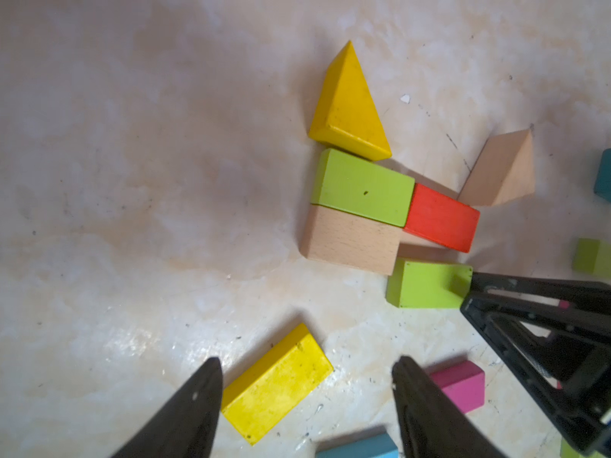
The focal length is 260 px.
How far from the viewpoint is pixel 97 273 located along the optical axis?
12.7cm

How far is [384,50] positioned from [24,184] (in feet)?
0.66

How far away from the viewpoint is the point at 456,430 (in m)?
0.06

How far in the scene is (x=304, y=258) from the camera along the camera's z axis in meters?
0.16

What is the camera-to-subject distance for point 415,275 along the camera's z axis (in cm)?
16.8

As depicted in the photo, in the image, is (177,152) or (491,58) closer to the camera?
(177,152)

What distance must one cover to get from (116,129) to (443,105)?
0.651 ft

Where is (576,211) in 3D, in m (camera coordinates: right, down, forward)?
(0.255, -0.016, 0.239)

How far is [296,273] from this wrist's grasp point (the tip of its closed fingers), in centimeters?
6.7

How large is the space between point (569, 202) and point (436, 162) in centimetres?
15.9

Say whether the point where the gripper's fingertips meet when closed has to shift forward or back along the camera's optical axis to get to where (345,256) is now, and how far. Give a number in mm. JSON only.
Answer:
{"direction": "forward", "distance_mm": 56}

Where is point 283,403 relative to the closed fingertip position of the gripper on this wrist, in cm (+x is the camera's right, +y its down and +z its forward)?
(-1.4, 4.5, 5.3)

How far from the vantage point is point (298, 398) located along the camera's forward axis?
152mm

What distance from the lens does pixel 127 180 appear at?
12.6 centimetres

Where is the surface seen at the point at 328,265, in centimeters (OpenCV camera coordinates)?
(1.5, 2.2, 16.5)

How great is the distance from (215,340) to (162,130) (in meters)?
0.11

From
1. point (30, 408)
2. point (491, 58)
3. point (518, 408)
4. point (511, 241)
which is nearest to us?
point (30, 408)

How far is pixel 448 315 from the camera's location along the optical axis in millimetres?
202

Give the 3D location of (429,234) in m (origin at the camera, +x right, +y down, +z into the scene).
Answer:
(0.082, 0.003, 0.169)

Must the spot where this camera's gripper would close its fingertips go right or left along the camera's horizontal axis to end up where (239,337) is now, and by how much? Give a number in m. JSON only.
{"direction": "left", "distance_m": 0.040}

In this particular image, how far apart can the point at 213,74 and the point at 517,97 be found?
227 millimetres

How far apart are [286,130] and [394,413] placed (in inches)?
8.04

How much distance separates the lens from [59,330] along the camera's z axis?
0.408ft

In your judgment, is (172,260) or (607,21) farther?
(607,21)

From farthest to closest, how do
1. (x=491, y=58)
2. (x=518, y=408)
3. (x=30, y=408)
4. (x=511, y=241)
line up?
(x=518, y=408)
(x=511, y=241)
(x=491, y=58)
(x=30, y=408)

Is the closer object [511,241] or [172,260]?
[172,260]

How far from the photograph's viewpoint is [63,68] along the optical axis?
4.50 inches
